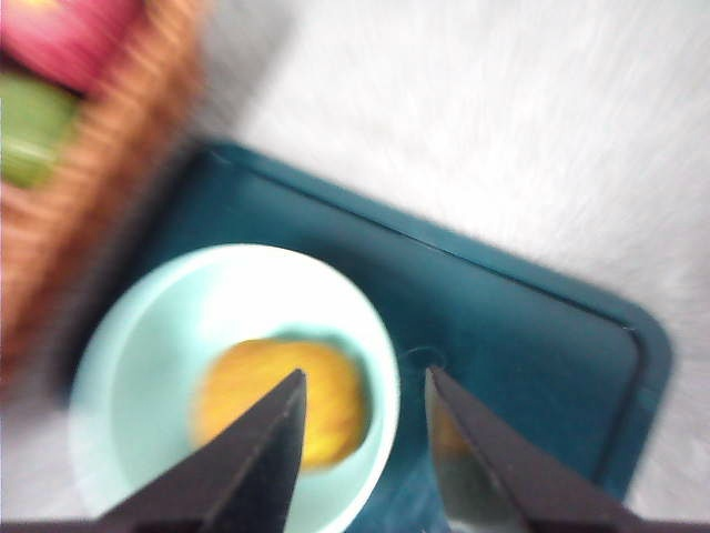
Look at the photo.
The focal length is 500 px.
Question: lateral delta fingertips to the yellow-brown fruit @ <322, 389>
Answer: left 1.7cm

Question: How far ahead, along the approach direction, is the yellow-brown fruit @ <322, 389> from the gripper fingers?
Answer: about 6.2cm

